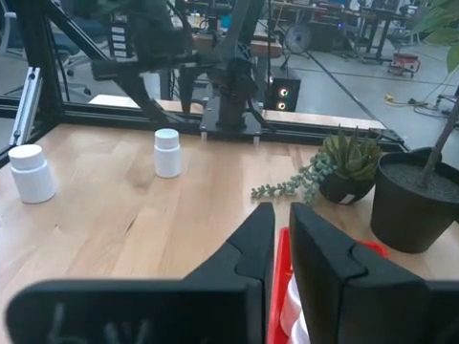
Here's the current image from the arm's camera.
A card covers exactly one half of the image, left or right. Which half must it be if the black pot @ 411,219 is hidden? right
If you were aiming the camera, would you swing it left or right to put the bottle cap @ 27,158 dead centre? left
